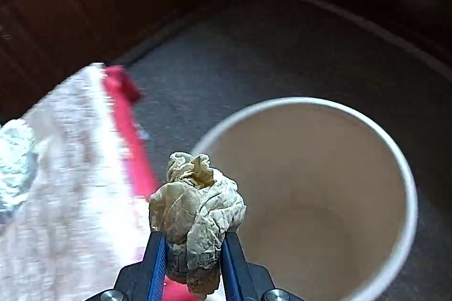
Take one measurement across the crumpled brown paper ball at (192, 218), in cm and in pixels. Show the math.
Actual span ≈ 5.2 cm
Endpoints: (171, 278), (212, 167)
Span in pixels = √((212 − 171)² + (278 − 167)²) = 118 px
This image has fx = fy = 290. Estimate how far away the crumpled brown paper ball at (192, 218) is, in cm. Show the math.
Depth = focal length × actual span ÷ span in pixels = 290 × 5.2 ÷ 118 = 12.8 cm
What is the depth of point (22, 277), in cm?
26.2
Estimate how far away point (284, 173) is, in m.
0.446
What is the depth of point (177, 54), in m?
1.352
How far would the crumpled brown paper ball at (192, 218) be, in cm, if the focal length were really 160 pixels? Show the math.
Depth = focal length × actual span ÷ span in pixels = 160 × 5.2 ÷ 118 = 7.1 cm
